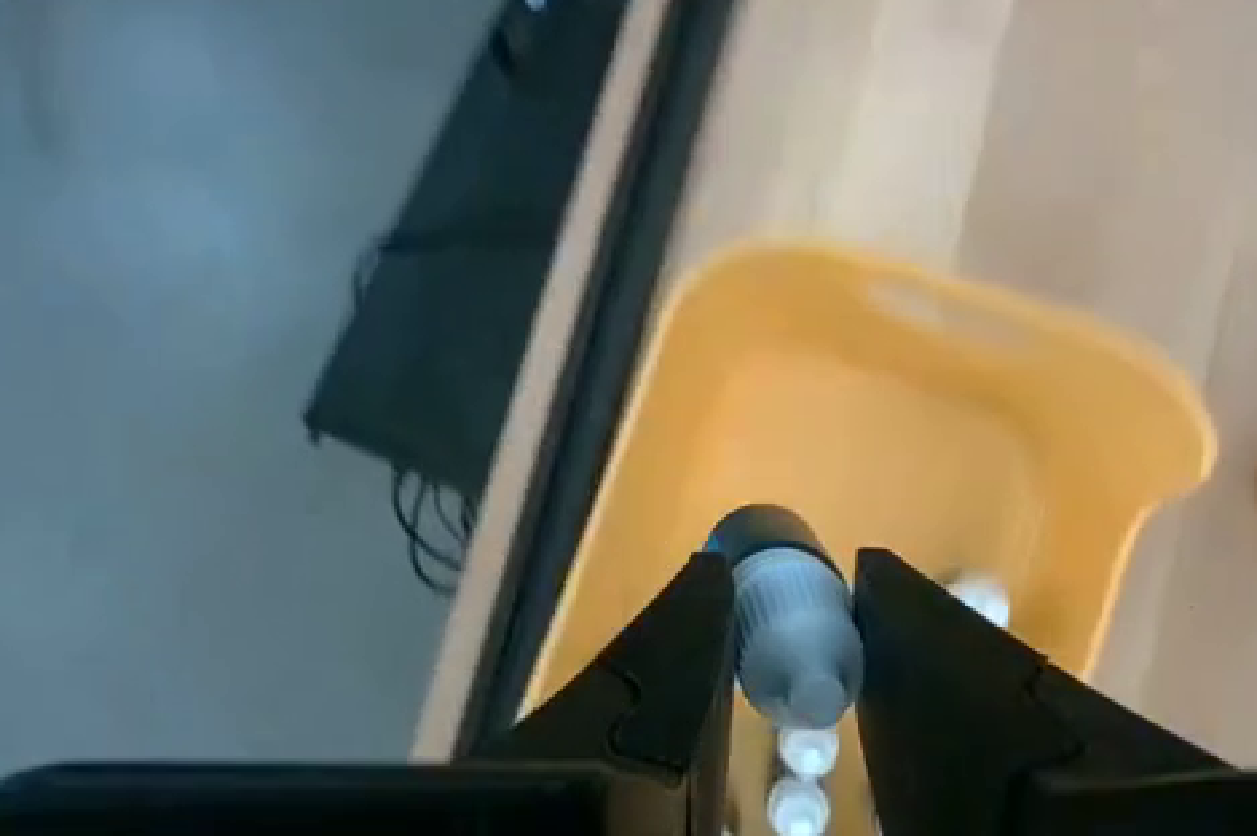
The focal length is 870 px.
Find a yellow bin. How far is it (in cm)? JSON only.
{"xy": [877, 395], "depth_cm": 29.2}
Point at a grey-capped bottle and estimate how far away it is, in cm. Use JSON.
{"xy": [800, 641], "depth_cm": 9.3}
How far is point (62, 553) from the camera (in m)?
1.140
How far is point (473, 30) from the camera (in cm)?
122.8
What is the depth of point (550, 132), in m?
0.664
